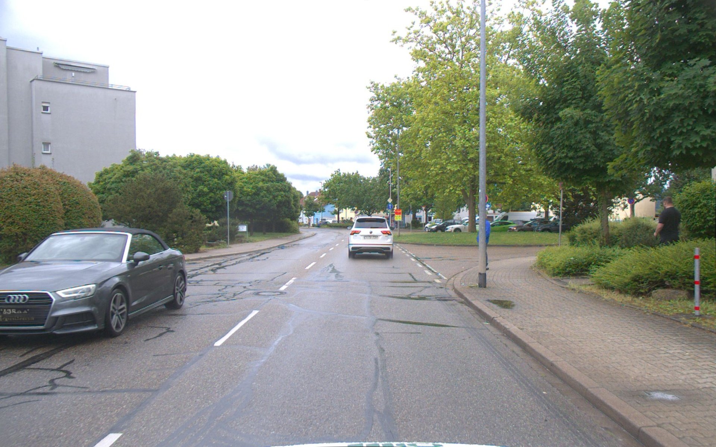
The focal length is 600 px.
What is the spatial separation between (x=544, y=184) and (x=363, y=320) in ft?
111

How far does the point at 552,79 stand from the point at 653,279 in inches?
321

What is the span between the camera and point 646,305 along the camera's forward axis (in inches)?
377

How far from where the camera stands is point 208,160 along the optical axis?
140ft

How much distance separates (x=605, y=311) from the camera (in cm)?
921

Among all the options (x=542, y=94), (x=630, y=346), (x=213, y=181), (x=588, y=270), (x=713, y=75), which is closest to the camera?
(x=630, y=346)

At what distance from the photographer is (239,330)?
8.32 meters

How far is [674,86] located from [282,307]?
7.41 metres

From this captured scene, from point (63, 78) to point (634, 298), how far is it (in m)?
45.7

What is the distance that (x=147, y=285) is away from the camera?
886 centimetres

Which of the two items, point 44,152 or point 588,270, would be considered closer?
point 588,270

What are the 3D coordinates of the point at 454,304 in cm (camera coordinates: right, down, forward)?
(167, 150, 1115)

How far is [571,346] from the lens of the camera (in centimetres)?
695

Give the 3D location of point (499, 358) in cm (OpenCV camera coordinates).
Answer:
(153, 150, 681)

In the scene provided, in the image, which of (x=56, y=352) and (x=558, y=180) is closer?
(x=56, y=352)

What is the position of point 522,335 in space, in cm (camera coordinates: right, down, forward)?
(203, 141, 773)

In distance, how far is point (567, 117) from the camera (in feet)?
52.7

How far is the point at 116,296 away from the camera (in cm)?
815

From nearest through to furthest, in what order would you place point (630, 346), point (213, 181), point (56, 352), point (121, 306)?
point (630, 346)
point (56, 352)
point (121, 306)
point (213, 181)

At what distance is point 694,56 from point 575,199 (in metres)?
34.7

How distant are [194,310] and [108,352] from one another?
317cm

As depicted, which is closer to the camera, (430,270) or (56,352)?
(56,352)

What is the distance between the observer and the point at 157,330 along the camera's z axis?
27.7 ft
